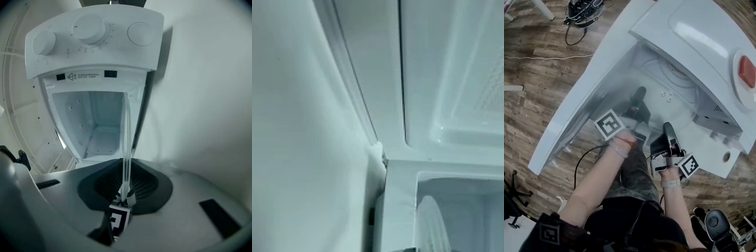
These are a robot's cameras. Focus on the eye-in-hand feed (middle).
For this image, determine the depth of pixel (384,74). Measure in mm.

79mm

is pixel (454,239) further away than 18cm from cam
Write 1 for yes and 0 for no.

1

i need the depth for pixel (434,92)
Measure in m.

0.083m

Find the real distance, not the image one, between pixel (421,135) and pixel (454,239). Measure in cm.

35.0cm

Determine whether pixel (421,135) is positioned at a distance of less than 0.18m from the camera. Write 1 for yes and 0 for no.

1

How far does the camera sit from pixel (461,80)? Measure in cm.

7.7cm

